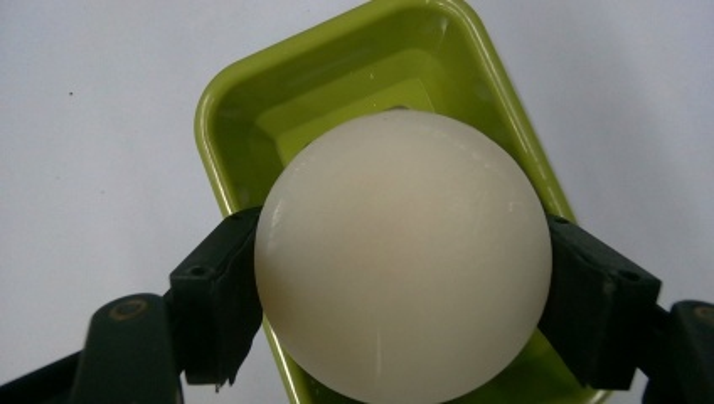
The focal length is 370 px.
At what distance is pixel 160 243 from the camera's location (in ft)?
0.488

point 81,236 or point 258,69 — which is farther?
point 81,236

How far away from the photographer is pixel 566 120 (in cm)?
13.4

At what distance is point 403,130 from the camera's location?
3.02 inches

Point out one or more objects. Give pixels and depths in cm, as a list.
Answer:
- green soap dish [253, 108]: 12.1 cm
- round cream-white soap bar [404, 256]: 7.3 cm

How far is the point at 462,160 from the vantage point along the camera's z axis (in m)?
0.075

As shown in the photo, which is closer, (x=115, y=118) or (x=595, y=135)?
(x=595, y=135)

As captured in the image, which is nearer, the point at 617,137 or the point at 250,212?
the point at 250,212

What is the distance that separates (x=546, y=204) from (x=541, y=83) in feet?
0.199

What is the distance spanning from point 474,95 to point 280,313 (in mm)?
84

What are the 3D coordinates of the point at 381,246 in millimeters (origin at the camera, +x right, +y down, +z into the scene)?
(5, 9, 73)

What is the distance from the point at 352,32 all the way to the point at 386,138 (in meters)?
0.050

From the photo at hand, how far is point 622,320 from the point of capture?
6.5 cm

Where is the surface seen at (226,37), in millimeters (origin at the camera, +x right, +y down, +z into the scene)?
(-54, -68, 152)

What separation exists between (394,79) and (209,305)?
0.099 meters

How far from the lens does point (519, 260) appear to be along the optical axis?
0.076 metres

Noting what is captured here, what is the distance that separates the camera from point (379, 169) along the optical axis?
75 mm

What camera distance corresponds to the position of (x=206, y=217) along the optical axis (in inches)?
5.79
